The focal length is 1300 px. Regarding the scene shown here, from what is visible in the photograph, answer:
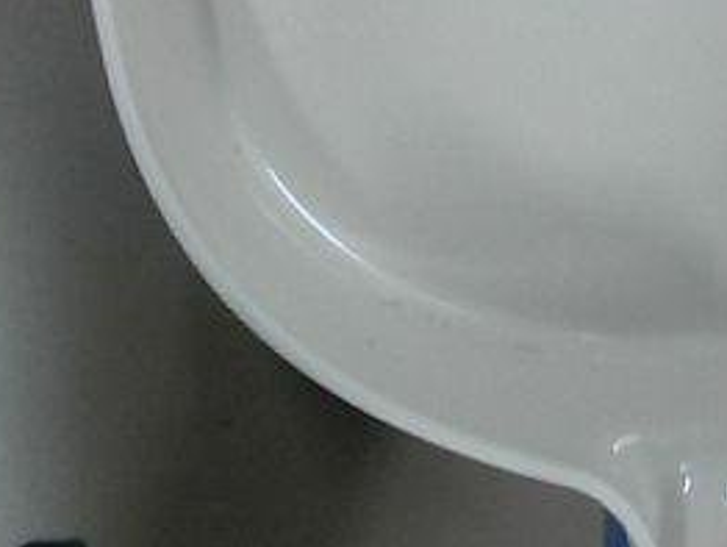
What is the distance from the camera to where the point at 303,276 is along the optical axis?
262 mm

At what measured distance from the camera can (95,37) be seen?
10.32 inches

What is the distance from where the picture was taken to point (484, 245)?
0.874 ft

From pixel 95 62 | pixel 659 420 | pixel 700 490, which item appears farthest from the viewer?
pixel 95 62

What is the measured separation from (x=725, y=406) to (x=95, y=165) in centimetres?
13.3

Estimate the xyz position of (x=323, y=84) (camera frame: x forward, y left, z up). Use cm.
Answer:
(26.1, 0.8, 3.8)

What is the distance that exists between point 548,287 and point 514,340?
0.042 ft

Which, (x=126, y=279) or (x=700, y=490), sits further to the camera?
(x=126, y=279)

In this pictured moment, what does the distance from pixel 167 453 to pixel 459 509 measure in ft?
0.206

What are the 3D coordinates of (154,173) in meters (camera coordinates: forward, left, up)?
(0.198, 0.032, 0.015)

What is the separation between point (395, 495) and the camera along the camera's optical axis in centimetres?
27.8

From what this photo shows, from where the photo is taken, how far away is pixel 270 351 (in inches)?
10.74

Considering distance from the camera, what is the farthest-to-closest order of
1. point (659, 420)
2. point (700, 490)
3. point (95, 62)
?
1. point (95, 62)
2. point (659, 420)
3. point (700, 490)

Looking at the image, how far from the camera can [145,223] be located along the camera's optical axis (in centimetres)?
26.8

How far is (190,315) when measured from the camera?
0.891 ft

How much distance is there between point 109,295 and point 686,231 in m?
0.120

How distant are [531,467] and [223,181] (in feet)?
0.293

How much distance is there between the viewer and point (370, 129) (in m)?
0.263

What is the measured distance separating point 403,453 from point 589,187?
2.69 inches

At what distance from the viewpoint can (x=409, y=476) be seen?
0.277 m

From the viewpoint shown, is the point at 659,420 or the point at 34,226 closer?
the point at 659,420

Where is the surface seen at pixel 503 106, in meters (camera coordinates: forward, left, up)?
(0.262, -0.028, 0.034)
